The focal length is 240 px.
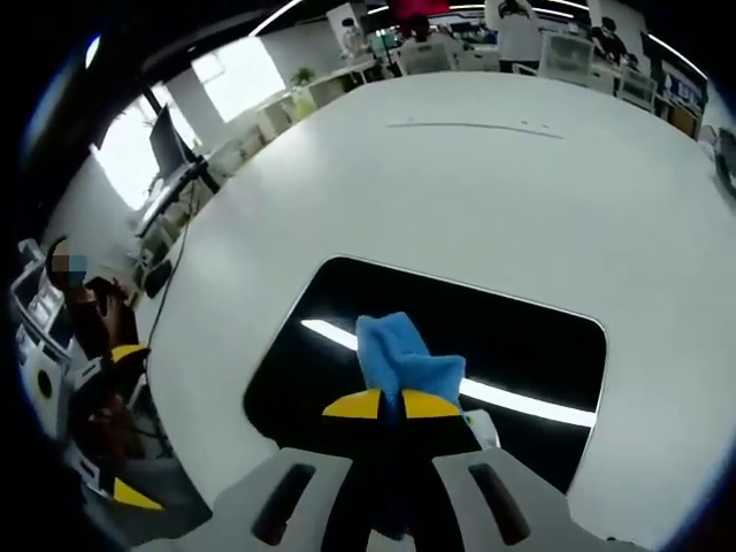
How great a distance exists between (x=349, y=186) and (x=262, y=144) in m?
5.166

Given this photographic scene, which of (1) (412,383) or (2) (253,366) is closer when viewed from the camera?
(1) (412,383)

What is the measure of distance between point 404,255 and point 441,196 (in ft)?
0.266

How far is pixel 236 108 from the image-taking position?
3.279m

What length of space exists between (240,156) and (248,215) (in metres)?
4.809

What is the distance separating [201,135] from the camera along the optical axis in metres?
2.991

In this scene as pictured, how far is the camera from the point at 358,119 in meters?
0.462

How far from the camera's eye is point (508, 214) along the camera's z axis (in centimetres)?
18.8

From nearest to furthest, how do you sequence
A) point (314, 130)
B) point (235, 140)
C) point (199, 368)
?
point (199, 368) → point (314, 130) → point (235, 140)

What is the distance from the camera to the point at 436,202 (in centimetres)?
22.2

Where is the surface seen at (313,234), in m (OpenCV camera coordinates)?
(-0.072, -0.051, 0.253)

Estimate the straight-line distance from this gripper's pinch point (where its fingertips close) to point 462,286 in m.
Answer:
0.075

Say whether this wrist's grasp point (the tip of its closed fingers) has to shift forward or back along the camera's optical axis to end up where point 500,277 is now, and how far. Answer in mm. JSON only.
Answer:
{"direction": "forward", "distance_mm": 32}

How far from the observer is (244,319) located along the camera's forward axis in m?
0.216

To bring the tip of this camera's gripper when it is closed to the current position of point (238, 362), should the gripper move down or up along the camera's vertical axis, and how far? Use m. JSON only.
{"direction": "down", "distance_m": 0.020}

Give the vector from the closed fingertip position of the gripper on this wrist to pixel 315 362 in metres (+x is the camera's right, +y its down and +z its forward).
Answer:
(-0.057, 0.002, 0.033)

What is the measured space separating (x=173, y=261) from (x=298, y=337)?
1.537ft

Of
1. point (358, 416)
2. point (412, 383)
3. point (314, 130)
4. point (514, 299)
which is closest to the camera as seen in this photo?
point (358, 416)

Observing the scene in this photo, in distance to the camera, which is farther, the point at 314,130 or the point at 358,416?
the point at 314,130

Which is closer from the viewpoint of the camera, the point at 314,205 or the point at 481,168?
the point at 481,168

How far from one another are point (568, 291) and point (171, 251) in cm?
73.3

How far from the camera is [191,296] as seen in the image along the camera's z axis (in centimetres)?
28.3

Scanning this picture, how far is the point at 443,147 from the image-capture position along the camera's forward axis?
11.08 inches

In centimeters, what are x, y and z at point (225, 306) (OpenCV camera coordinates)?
(-17.7, 2.9, 23.8)

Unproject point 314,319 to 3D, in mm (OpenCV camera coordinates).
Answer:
(-51, 29, 183)

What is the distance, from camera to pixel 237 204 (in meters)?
0.402

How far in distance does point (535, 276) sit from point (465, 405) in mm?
103
